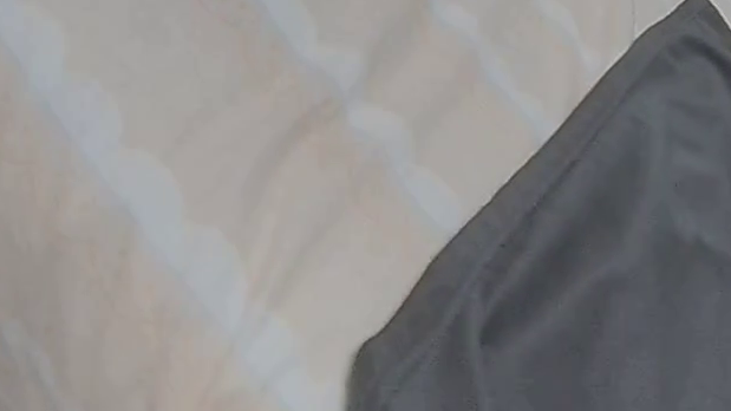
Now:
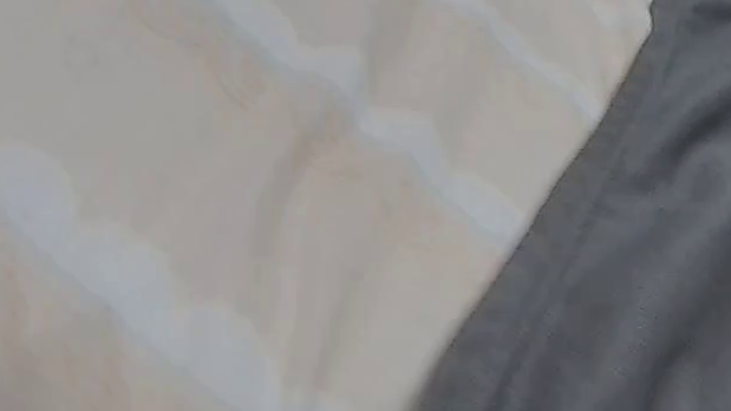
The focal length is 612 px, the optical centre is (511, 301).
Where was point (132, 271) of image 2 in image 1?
[153, 191]
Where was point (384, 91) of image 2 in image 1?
[376, 93]
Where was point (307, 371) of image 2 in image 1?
[267, 293]
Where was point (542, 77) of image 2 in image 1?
[515, 105]
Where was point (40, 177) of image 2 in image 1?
[97, 105]
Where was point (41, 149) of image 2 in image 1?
[102, 84]
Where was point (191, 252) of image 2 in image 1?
[200, 186]
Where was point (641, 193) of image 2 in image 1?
[573, 217]
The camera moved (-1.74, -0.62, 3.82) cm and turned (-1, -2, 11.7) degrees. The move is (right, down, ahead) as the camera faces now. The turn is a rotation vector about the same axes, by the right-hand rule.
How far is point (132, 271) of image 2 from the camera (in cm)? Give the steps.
In image 1: (153, 191)
Lens distortion: too large to triangulate
Estimated depth ≈ 11.0 cm
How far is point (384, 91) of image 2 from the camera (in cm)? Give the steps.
In image 1: (376, 93)
Lens distortion: too large to triangulate
Estimated depth ≈ 16.1 cm
